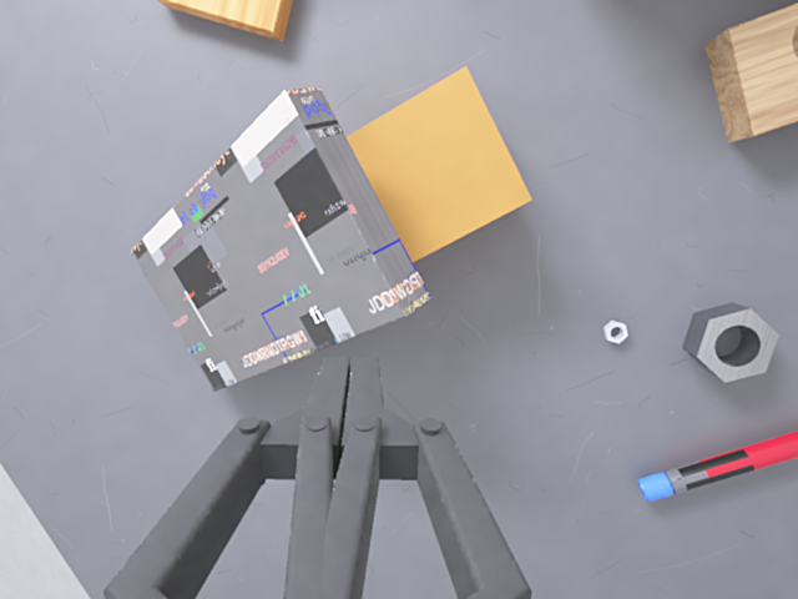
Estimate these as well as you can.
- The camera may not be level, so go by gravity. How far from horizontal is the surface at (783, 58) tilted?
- 0 degrees
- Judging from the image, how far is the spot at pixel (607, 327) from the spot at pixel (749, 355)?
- 6.6 centimetres
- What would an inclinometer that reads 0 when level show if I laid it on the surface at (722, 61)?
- 90 degrees
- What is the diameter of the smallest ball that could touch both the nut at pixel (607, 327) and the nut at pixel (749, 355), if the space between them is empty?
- 2.9 centimetres
